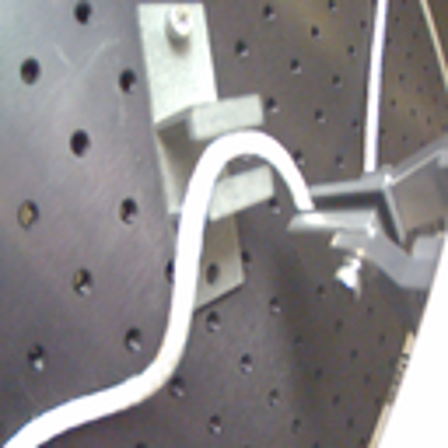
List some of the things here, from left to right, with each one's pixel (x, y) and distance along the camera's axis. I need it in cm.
- metal screw: [180, 22]; 12.9 cm
- metal bracket: [187, 110]; 10.9 cm

